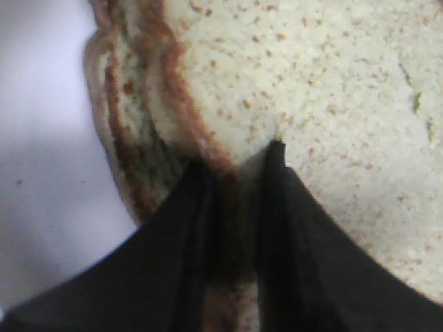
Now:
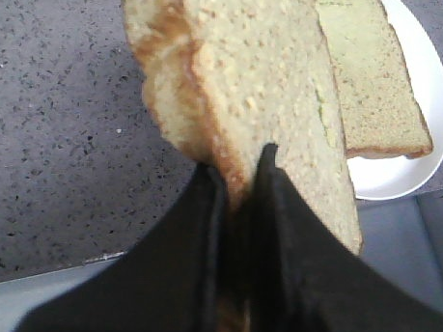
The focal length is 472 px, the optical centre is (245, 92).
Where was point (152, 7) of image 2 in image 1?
moved
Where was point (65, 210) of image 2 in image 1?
out of view
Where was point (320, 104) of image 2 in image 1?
moved
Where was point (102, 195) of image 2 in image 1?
out of view
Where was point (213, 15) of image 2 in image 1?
moved
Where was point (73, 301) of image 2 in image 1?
on the gripper
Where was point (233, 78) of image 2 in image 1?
moved
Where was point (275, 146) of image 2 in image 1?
moved
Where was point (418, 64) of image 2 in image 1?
hidden
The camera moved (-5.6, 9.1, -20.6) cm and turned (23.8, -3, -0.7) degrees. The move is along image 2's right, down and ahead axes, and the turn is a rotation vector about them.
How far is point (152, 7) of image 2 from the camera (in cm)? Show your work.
In image 1: it moved, so can't triangulate
Depth by eye ≈ 10.8 cm
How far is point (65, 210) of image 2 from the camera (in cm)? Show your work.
In image 1: out of view, so can't triangulate
Depth by eye ≈ 24.2 cm
